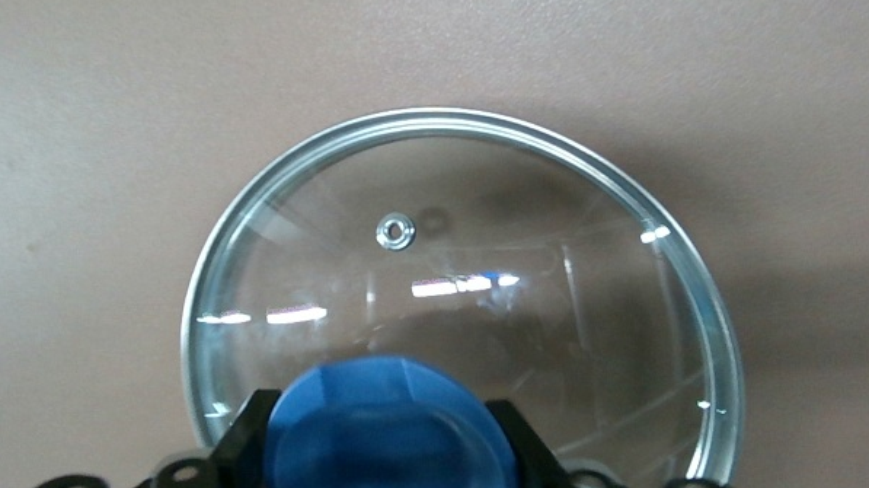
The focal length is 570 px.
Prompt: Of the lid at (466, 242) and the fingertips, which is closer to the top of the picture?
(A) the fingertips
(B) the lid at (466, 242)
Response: (B) the lid at (466, 242)

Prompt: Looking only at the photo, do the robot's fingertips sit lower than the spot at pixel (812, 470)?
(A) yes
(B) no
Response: (B) no

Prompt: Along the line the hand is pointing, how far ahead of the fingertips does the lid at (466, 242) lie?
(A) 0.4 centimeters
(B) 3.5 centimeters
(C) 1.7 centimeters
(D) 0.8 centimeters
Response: (B) 3.5 centimeters

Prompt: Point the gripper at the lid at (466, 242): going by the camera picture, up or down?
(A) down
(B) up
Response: (B) up

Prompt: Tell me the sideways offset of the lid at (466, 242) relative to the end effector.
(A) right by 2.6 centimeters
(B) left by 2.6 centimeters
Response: (A) right by 2.6 centimeters

